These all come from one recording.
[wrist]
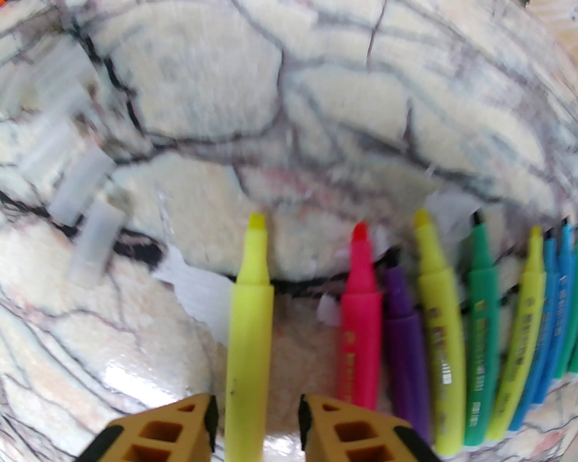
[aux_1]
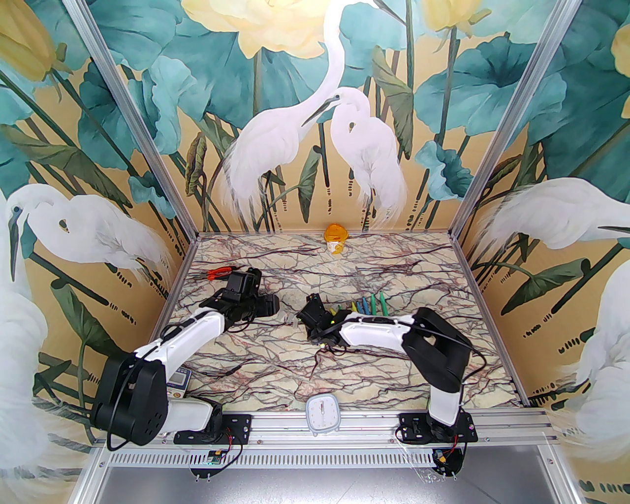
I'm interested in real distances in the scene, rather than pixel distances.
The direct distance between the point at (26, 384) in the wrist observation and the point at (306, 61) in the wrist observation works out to 8.8 in.
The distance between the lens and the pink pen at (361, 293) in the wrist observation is 4.0 in.
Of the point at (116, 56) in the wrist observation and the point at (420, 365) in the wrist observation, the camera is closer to the point at (420, 365) in the wrist observation.
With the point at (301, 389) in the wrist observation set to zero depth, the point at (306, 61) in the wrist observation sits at 0.8 in.
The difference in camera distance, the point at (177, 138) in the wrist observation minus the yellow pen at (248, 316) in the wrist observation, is 0.9 in.
